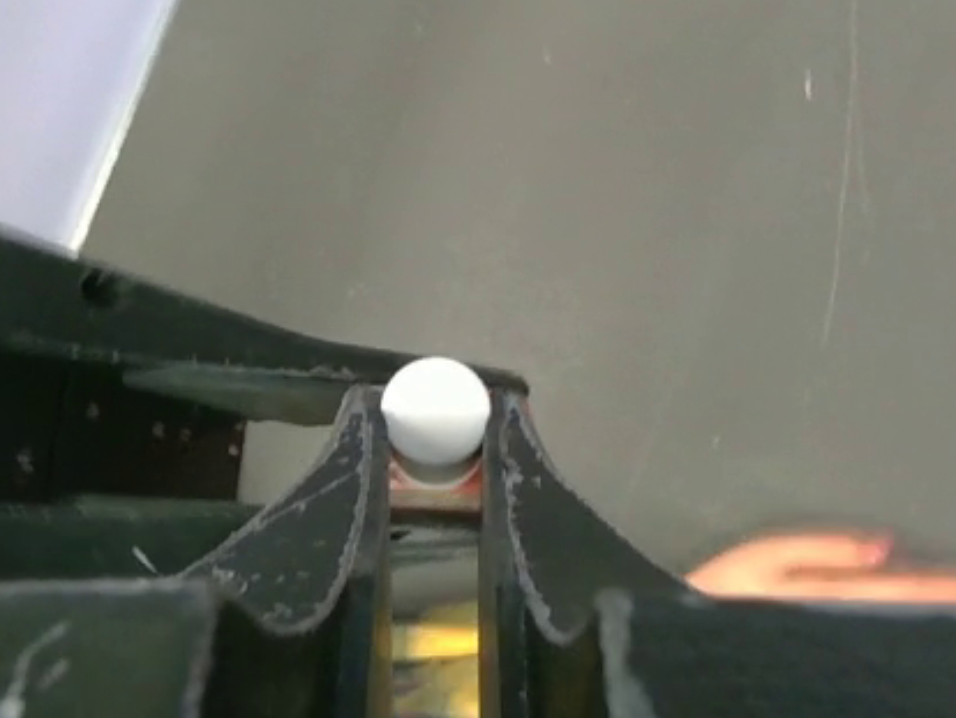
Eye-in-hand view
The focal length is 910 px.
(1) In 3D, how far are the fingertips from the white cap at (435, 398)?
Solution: Looks like 2.1 centimetres.
